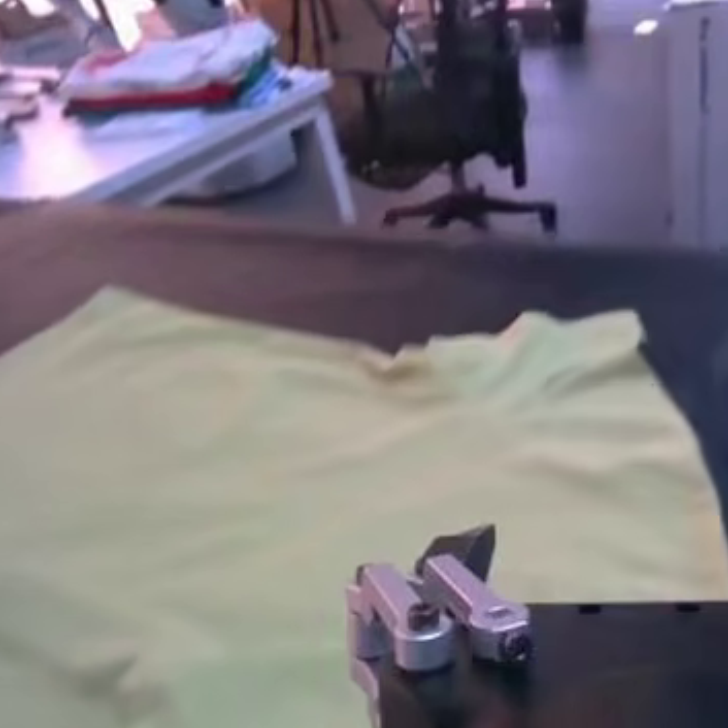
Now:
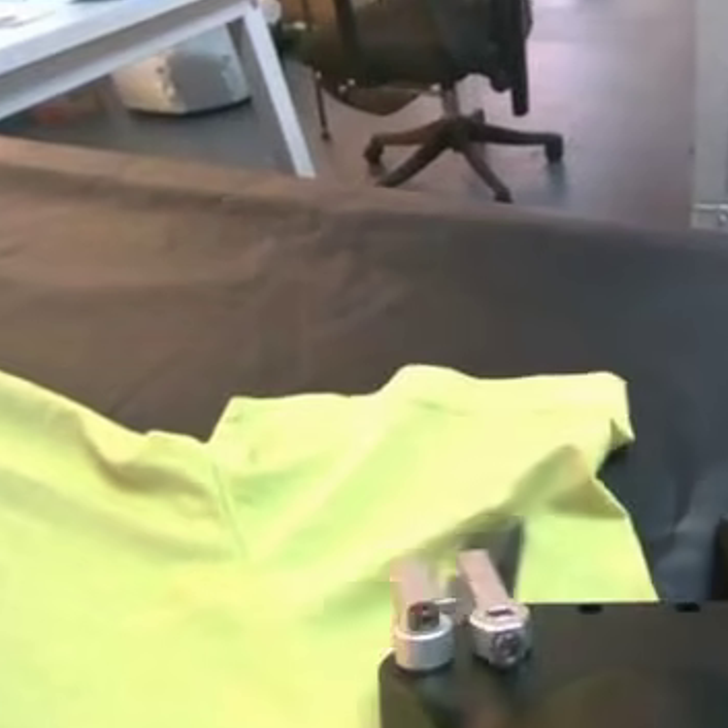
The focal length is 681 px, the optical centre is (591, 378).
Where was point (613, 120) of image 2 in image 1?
[598, 190]
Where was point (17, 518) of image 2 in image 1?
[332, 394]
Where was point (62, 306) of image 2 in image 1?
[301, 302]
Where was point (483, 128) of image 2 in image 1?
[485, 200]
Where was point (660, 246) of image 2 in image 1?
[658, 255]
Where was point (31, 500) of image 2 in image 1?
[335, 386]
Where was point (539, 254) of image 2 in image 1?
[586, 263]
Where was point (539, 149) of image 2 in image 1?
[535, 216]
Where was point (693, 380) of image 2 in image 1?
[682, 319]
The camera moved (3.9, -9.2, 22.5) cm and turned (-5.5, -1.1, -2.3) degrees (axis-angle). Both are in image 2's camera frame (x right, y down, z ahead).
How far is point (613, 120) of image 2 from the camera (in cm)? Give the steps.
Same point in image 1: (598, 190)
Lens distortion: small
Corrected for the turn = (598, 190) rotated by (5.5, 1.1, 2.3) degrees = (621, 118)
Shift in x = 621 − 613 = 8 px, too small to triangulate
Estimated depth ≈ 236.0 cm
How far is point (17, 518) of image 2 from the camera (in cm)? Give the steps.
Same point in image 1: (332, 394)
Lens distortion: too large to triangulate
Estimated depth ≈ 24.3 cm
